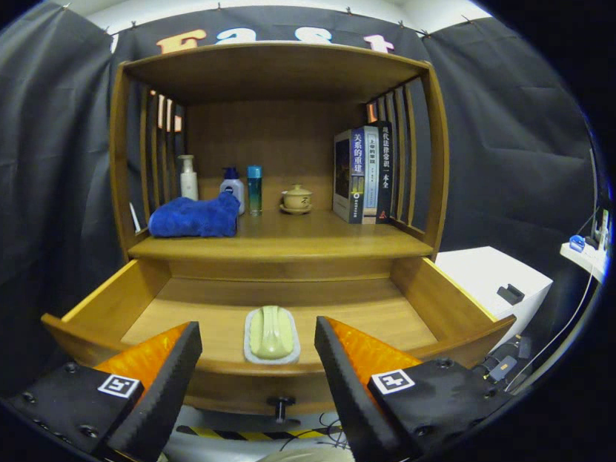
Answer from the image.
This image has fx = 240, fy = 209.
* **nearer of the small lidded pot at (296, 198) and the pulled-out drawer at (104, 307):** the pulled-out drawer
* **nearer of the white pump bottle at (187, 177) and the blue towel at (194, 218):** the blue towel
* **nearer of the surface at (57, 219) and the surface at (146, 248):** the surface at (146, 248)
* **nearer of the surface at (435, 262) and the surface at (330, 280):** the surface at (435, 262)
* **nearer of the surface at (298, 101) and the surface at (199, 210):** the surface at (199, 210)
